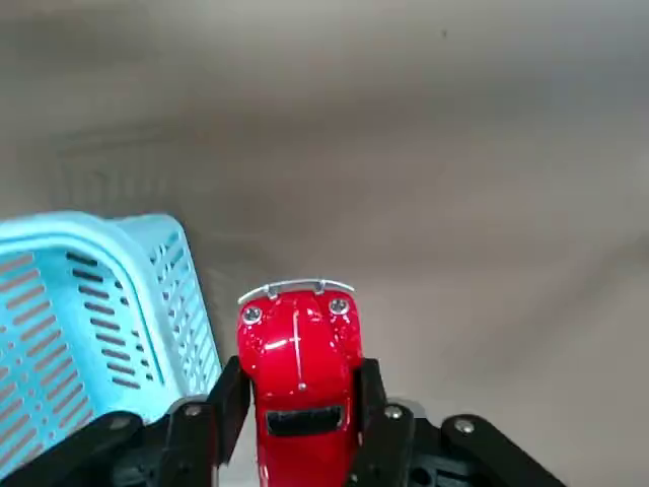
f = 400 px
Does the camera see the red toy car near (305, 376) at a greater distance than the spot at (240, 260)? No.
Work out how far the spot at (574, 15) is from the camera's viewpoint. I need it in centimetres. About 38.8 centimetres.
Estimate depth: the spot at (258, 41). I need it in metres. About 0.394 metres.
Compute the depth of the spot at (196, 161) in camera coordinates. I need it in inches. About 16.9 inches.
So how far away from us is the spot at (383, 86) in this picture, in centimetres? About 40.7 centimetres.
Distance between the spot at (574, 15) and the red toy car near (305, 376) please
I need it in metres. About 0.455 metres.
